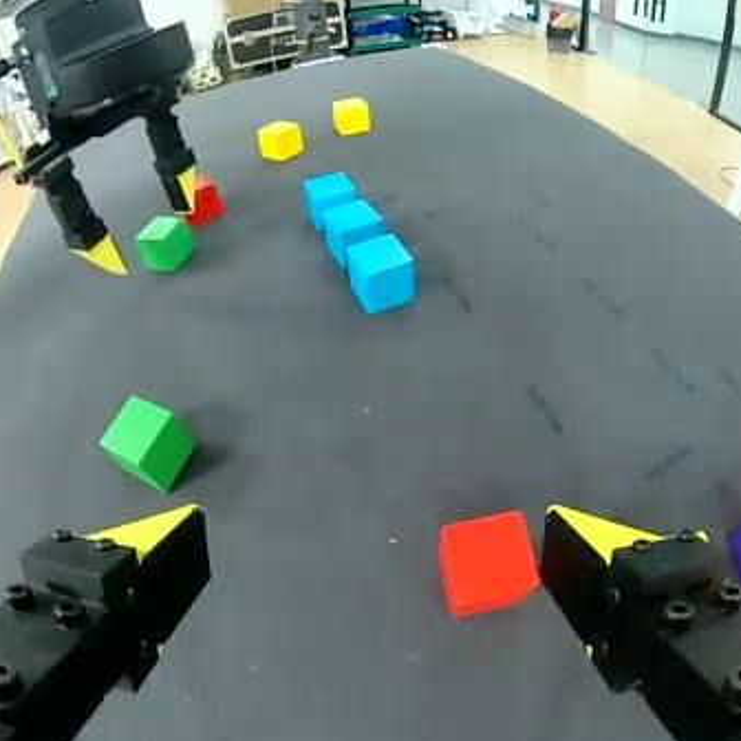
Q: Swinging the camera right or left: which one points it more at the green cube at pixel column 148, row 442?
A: left
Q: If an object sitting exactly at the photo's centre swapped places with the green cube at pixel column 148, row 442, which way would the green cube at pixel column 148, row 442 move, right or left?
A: right
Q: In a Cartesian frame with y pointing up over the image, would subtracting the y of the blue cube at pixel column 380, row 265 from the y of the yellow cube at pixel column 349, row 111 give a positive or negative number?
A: positive
